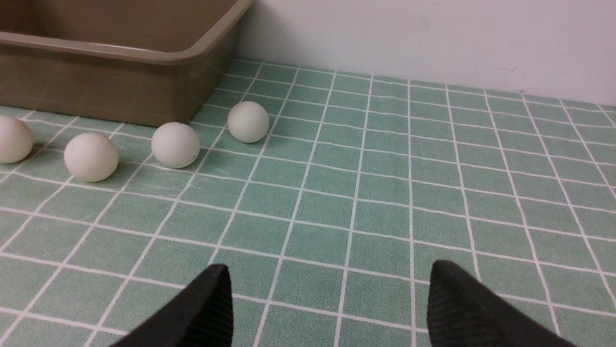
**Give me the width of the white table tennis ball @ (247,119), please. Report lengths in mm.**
About 39 millimetres across.

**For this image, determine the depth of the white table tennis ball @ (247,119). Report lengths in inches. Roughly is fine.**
Estimated at 16 inches.

